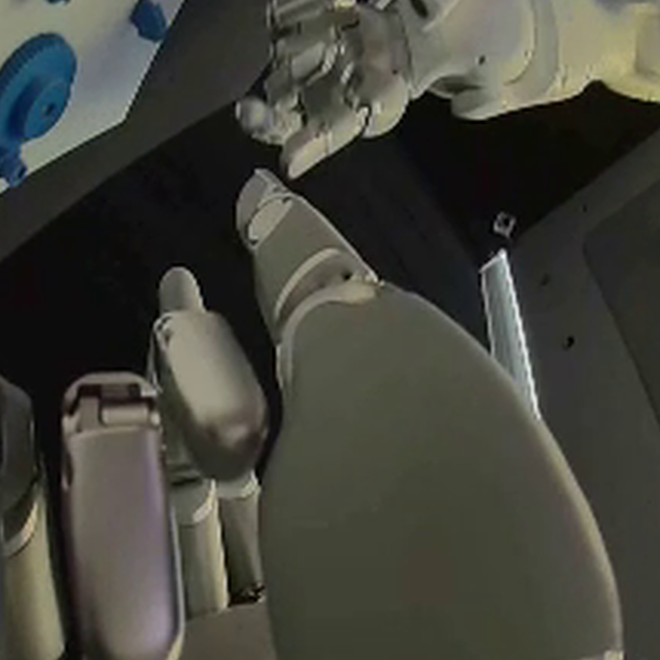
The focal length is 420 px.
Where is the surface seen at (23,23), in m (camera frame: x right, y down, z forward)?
(-0.146, -0.124, 0.147)

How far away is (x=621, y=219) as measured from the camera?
231.6cm

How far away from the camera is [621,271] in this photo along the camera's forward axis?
6.827ft

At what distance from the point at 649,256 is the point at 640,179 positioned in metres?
0.71

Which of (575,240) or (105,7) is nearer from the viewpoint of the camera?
(105,7)

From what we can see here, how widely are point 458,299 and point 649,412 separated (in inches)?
44.15

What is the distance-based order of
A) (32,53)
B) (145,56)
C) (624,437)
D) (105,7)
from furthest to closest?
(624,437) > (145,56) > (105,7) > (32,53)

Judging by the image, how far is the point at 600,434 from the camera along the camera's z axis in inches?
63.65

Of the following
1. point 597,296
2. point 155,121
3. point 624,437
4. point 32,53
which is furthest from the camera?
point 597,296

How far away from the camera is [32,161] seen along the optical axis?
24.8 cm

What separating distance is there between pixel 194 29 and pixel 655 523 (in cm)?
174.1

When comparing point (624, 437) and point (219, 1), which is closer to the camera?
point (219, 1)

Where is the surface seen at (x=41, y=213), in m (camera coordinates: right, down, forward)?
(-0.280, -0.096, 0.340)

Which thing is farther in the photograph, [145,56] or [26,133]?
[145,56]

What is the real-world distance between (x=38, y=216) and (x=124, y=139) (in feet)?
0.41

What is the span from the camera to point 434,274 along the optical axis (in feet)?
6.92

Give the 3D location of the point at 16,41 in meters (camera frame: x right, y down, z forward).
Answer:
(-0.153, -0.120, 0.152)

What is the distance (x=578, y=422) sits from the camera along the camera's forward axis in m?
1.74

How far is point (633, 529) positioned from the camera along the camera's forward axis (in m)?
1.24

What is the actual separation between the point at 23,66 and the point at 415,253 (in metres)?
1.91

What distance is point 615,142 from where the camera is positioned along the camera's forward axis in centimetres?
254.8

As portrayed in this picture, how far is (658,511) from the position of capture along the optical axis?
1.21 meters

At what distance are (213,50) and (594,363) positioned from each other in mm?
2090
